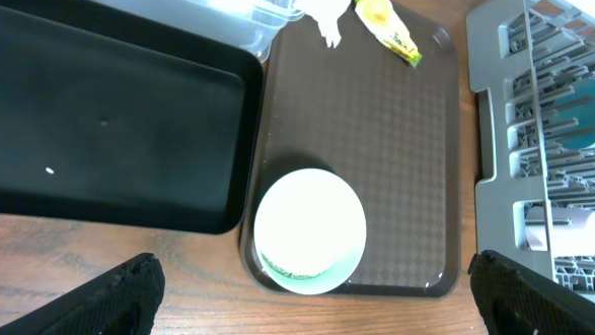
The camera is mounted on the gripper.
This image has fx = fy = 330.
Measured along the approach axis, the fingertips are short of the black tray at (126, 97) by 235 millimeters.
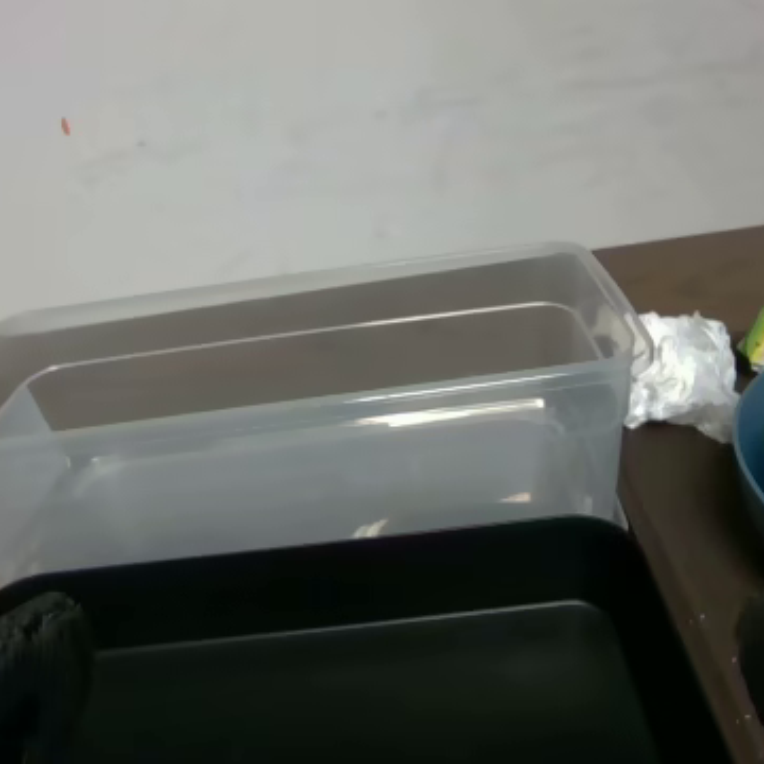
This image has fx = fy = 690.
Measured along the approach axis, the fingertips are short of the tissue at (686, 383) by 272 millimeters.
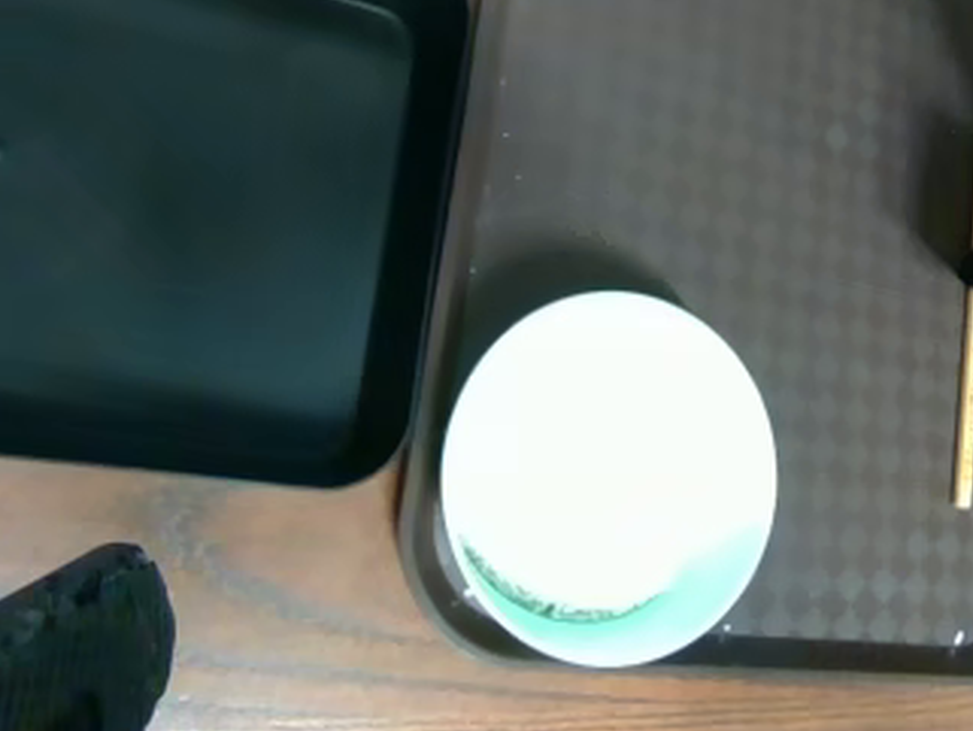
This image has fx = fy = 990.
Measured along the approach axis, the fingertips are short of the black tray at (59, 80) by 235 millimeters.
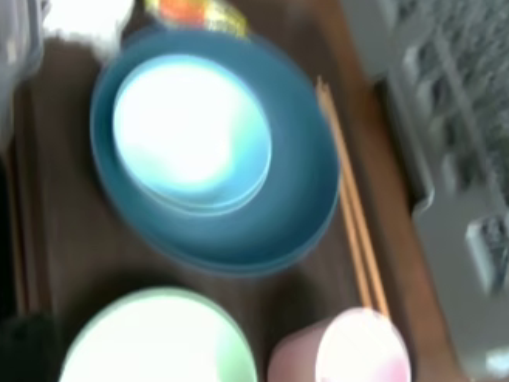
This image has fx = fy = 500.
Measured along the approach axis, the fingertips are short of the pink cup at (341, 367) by 169 millimeters.
